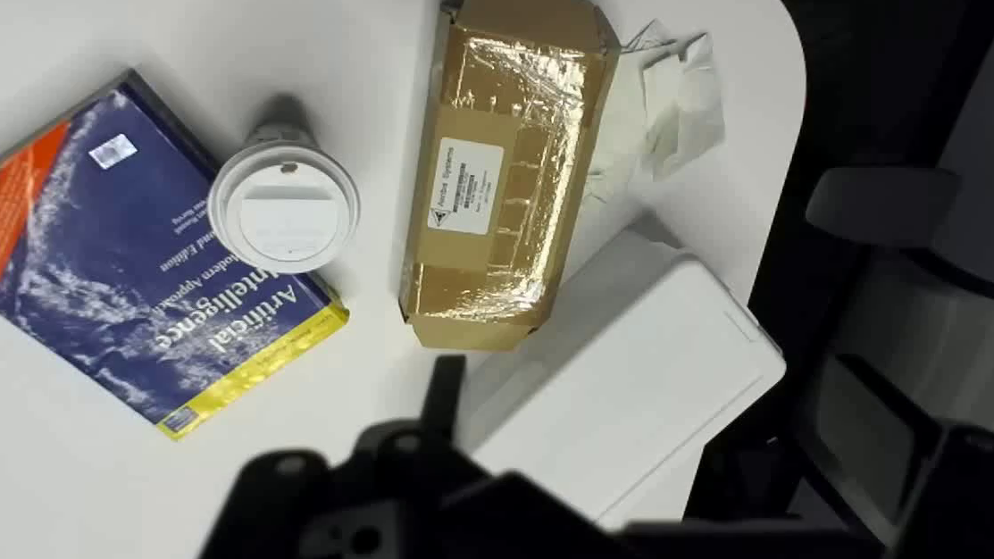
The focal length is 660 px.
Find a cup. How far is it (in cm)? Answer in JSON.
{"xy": [283, 209], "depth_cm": 41.9}
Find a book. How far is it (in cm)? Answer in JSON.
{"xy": [129, 276], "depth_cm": 49.6}
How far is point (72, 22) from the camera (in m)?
0.446
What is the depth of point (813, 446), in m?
1.198
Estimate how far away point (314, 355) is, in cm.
62.5
